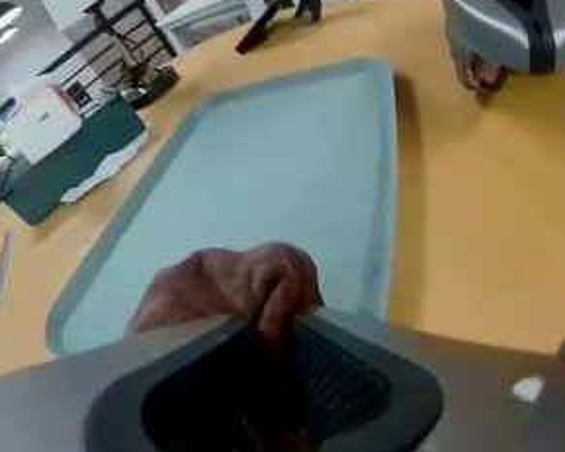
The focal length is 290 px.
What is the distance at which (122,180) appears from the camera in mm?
337

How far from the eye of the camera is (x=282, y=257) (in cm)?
11.8

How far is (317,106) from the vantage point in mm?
288

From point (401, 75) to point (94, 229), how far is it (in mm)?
361

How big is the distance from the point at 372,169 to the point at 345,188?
2.5cm

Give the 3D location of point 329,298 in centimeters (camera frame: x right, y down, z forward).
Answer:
(2.7, 4.0, 17.5)

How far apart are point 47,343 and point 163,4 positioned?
313.5cm

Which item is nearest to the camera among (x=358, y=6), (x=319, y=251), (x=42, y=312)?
(x=319, y=251)

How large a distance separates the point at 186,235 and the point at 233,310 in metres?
0.142

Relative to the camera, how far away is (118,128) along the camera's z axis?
368mm

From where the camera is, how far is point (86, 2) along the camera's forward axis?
12.82 inches

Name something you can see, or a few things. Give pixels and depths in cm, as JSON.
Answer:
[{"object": "cloth", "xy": [223, 284], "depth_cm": 11.8}, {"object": "tray", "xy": [290, 163], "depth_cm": 25.2}]

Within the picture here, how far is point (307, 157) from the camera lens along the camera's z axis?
0.249 meters

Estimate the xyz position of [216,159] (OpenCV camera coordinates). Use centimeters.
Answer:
(-6.5, -6.7, 29.2)

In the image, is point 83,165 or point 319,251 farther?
point 83,165

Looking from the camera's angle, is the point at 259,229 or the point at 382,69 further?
the point at 382,69

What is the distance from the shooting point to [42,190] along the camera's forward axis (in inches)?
12.67

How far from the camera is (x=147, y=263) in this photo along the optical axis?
0.763 ft
